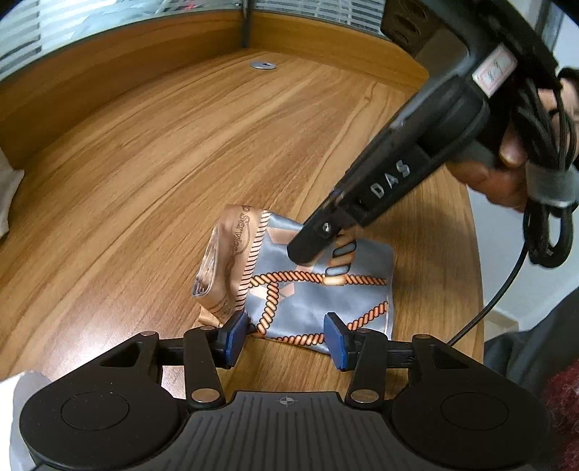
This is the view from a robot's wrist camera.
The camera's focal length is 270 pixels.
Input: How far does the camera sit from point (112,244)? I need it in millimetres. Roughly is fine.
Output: 181 mm.
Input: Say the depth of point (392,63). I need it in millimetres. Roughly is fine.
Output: 515 mm.
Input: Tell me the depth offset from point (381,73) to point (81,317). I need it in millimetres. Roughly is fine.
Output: -403 mm.
